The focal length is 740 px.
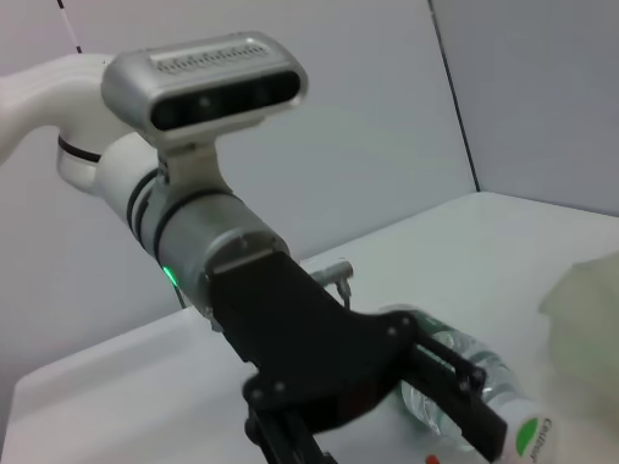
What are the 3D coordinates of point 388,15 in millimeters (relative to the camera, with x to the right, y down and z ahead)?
(94, -256, 875)

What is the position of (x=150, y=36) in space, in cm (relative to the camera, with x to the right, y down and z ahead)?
(-17.0, -21.1, 81.6)

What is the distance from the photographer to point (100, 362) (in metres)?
0.797

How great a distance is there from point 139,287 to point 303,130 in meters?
0.265

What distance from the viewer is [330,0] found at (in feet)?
2.802

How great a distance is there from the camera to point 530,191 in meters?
0.835

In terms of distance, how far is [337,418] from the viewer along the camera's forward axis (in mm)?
295

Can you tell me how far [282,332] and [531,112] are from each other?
21.55 inches

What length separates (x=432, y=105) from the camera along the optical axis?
91.1 cm

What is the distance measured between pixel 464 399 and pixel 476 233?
1.680ft

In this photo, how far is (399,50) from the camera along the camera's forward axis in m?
0.886

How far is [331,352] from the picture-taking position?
305 millimetres

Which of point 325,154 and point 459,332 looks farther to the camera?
point 325,154

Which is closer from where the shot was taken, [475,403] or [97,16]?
[475,403]

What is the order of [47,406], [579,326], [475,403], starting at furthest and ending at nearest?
[47,406]
[579,326]
[475,403]

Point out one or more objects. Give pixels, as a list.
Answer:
- bottle [512, 416]

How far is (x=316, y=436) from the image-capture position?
20.06 inches

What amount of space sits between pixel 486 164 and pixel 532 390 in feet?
1.553
